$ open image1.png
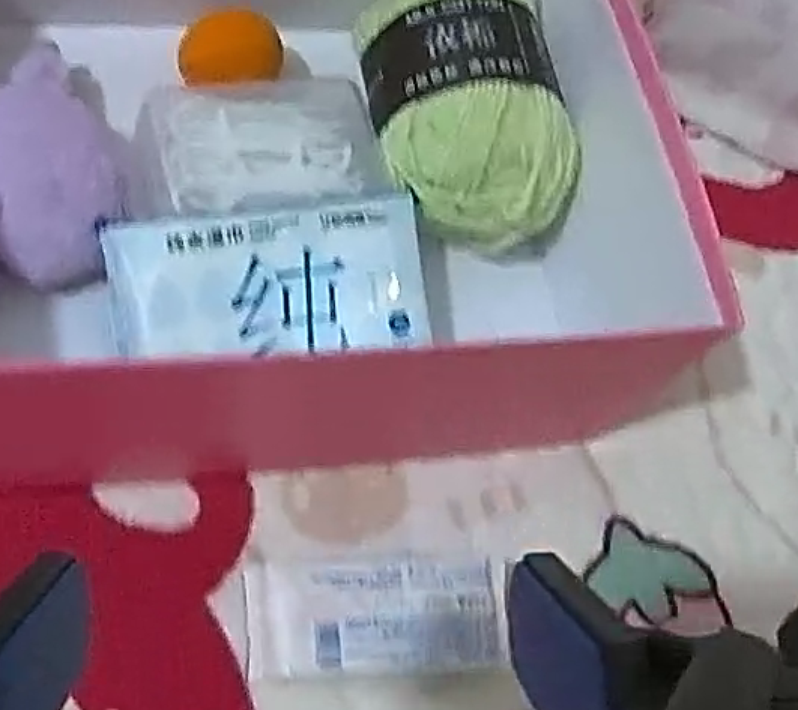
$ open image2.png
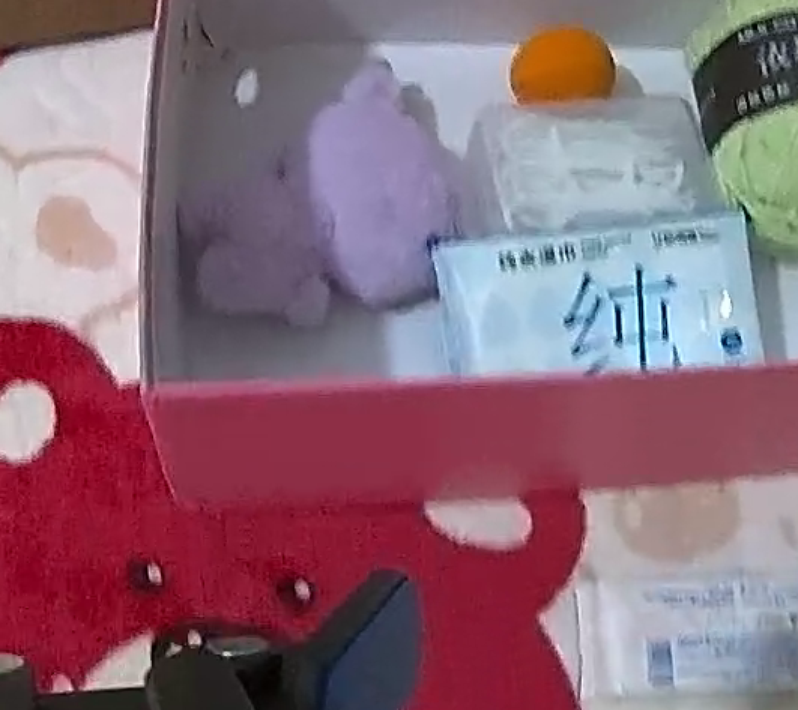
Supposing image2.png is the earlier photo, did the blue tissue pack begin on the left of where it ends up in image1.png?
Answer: no
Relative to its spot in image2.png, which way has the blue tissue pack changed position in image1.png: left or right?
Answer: left
